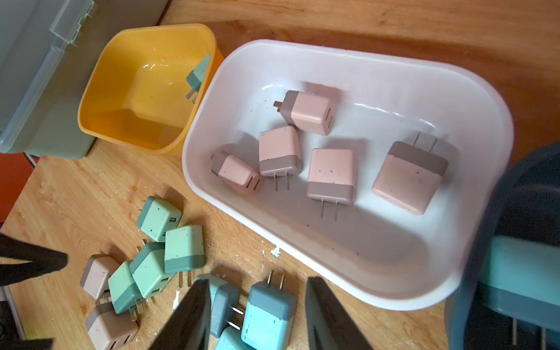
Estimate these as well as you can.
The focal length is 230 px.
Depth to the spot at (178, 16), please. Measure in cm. ~39.9 centimeters
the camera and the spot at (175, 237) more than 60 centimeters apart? no
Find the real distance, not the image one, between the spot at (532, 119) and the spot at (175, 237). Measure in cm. ~34.8 centimeters
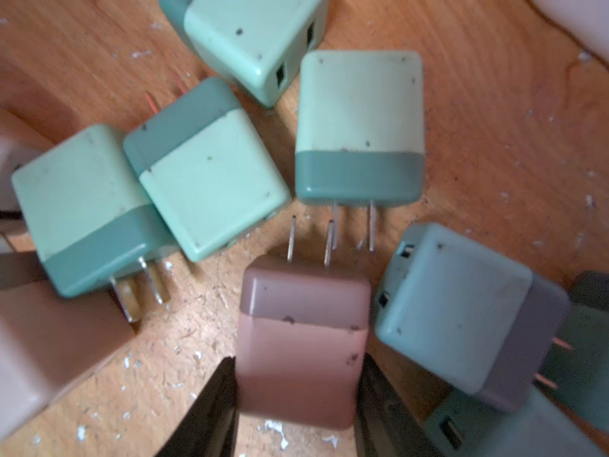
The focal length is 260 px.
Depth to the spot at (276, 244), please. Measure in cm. ~10.7 centimeters
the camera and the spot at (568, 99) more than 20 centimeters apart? no
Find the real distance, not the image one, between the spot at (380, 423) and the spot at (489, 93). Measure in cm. ~12.0 centimeters
